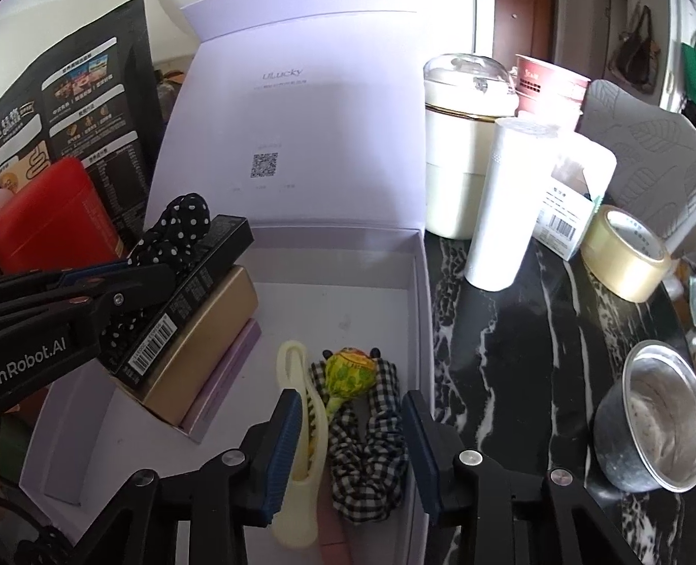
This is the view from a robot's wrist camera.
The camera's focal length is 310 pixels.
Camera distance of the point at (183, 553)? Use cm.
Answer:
10.7 centimeters
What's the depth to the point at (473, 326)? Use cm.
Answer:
21.1 centimeters
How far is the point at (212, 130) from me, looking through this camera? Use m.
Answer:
0.220 meters
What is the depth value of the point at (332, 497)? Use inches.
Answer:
4.8 inches
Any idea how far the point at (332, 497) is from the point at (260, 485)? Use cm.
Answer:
7.6 centimeters
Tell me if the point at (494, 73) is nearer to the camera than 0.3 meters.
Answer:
yep
